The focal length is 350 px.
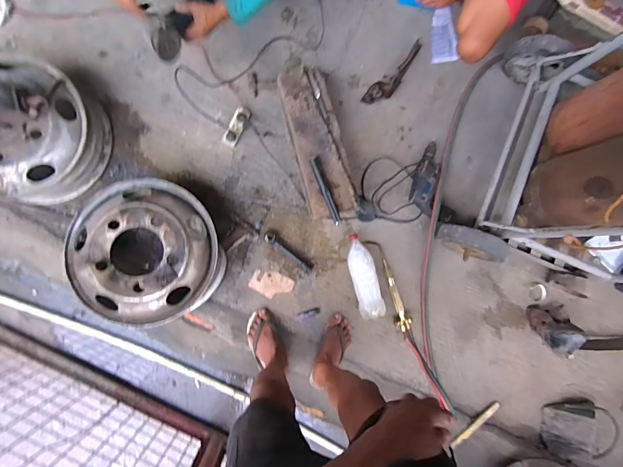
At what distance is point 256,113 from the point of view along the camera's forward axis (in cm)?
134.0

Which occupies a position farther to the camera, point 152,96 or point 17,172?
point 152,96

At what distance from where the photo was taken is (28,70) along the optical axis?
1125 mm

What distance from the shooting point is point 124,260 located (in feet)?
4.120

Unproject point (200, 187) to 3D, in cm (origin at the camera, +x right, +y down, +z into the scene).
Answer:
(-40.2, -16.9, 131.4)

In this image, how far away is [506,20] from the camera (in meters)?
1.112

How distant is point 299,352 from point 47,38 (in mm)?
1479

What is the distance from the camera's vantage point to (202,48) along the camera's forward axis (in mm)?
1352

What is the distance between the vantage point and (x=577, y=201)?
0.997 metres

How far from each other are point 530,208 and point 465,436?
0.883m

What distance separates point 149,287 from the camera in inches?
42.19

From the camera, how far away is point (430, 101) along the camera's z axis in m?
1.361

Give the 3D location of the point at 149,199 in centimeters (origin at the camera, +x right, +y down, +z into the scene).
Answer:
(-49.3, -10.5, 110.7)

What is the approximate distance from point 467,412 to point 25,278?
1.688 metres

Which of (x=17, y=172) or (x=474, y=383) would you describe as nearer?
(x=17, y=172)

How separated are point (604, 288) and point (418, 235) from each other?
0.750 m

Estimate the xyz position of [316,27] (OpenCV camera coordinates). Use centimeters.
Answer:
(2.1, -80.1, 135.6)

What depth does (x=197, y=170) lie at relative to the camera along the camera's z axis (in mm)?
1319

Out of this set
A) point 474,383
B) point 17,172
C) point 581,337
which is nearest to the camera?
point 17,172

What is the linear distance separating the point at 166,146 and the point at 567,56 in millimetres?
1437

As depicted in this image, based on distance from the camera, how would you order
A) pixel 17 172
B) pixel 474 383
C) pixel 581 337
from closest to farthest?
1. pixel 17 172
2. pixel 581 337
3. pixel 474 383

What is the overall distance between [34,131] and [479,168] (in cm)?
151.9
